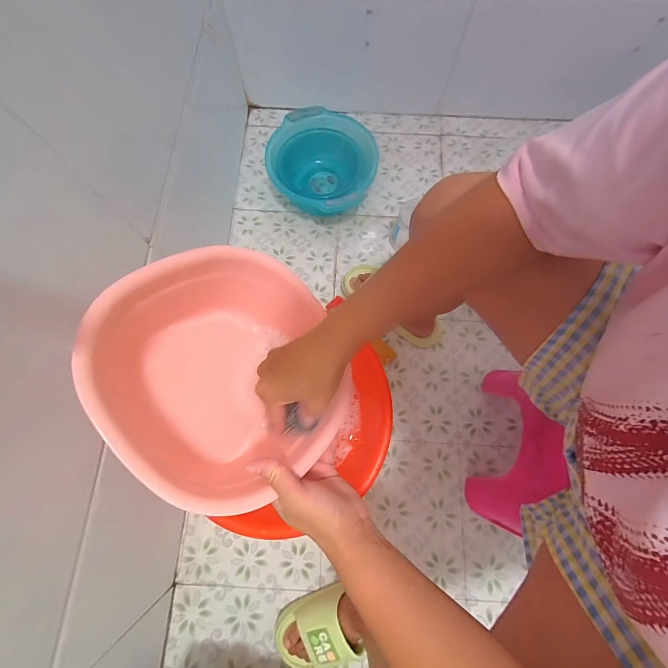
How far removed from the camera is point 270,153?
86.5 centimetres

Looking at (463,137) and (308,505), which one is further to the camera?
(463,137)

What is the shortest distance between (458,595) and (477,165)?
3.654 feet

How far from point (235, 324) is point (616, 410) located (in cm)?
37.6

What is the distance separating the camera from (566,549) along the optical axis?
1.101ft

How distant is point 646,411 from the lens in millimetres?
199

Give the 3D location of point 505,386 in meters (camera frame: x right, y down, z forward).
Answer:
(0.383, 0.116, 0.681)

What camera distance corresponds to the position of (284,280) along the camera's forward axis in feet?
1.172

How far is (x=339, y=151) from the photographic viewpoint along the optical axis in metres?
0.893

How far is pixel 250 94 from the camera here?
1104 mm

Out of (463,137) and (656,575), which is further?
(463,137)

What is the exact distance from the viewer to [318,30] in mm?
852

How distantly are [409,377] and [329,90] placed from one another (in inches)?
40.71

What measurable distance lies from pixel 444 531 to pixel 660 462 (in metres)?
0.567

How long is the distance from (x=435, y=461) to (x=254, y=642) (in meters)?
0.510

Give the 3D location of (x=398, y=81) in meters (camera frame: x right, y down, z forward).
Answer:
(0.215, -0.848, 1.027)

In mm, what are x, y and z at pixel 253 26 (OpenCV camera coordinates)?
(-227, -868, 863)

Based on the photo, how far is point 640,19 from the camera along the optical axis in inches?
28.89

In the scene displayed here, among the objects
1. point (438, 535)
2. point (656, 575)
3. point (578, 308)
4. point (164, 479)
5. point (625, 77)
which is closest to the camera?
point (656, 575)

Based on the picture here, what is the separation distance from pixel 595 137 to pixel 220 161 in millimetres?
948

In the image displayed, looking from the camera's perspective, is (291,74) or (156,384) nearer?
(156,384)

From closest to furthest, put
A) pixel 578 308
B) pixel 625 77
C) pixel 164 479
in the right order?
1. pixel 164 479
2. pixel 578 308
3. pixel 625 77

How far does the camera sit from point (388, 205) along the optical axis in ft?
2.928
